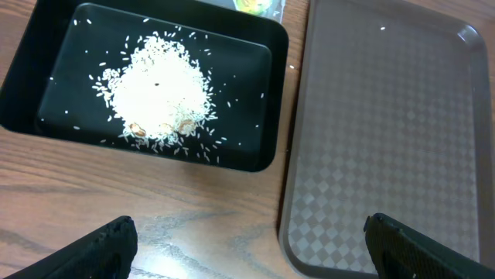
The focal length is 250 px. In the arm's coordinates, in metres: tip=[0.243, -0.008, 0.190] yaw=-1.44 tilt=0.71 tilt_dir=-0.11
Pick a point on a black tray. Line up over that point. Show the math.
Black tray: pixel (64, 47)
Going straight down, the gripper lands at: (212, 208)
Error right in the picture ≈ -0.179 m
Error up in the picture ≈ 0.181 m
Picture right, in the arm's axes = (cos(yaw), sin(yaw)) = (cos(-1.44), sin(-1.44)) = (0.130, -0.991)
Picture up, in the arm's axes = (-sin(yaw), cos(yaw)) = (0.991, 0.130)
Move = error right × picture right + error up × picture up = -0.179 × (0.130, -0.991) + 0.181 × (0.991, 0.130) = (0.156, 0.201) m
Target = tip + move = (0.243, -0.008) + (0.156, 0.201) = (0.399, 0.193) m
Length of the move = √(0.156² + 0.201²) = 0.254 m
Already lined up (within 0.02 m)? 0.254 ≥ 0.02, so no
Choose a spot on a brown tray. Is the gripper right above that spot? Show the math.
Brown tray: pixel (390, 154)
Going straight down, the gripper lands at: (212, 208)
Error right in the picture ≈ 0.238 m
Error up in the picture ≈ 0.072 m
Picture right, in the arm's axes = (cos(yaw), sin(yaw)) = (cos(-1.44), sin(-1.44)) = (0.130, -0.991)
Picture up, in the arm's axes = (-sin(yaw), cos(yaw)) = (0.991, 0.130)
Move = error right × picture right + error up × picture up = 0.238 × (0.130, -0.991) + 0.072 × (0.991, 0.130) = (0.102, -0.226) m
Target = tip + move = (0.243, -0.008) + (0.102, -0.226) = (0.345, -0.234) m
Length of the move = √(0.102² + (-0.226)²) = 0.248 m
Lined up (within 0.02 m)? 0.248 ≥ 0.02, so no
